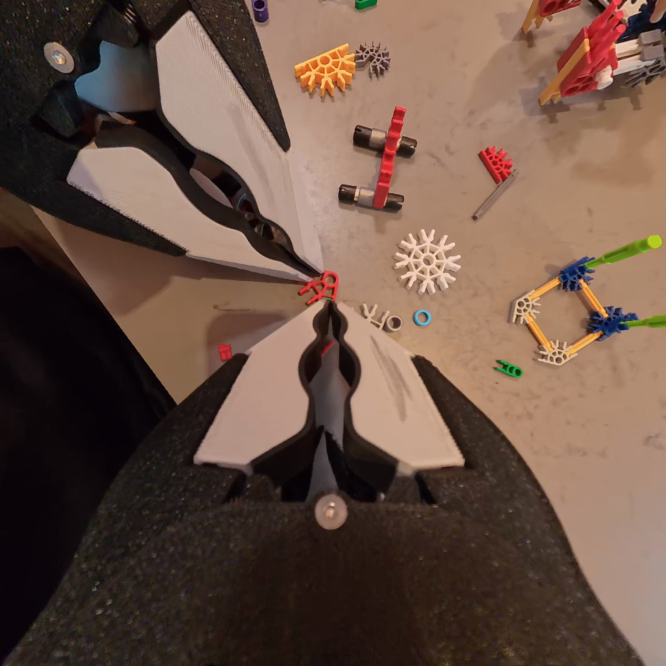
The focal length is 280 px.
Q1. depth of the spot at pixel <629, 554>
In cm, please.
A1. About 15.3 centimetres.

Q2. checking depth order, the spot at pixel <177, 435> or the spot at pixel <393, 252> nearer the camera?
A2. The spot at pixel <177, 435>.

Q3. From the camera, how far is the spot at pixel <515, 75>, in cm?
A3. About 18.3 centimetres.

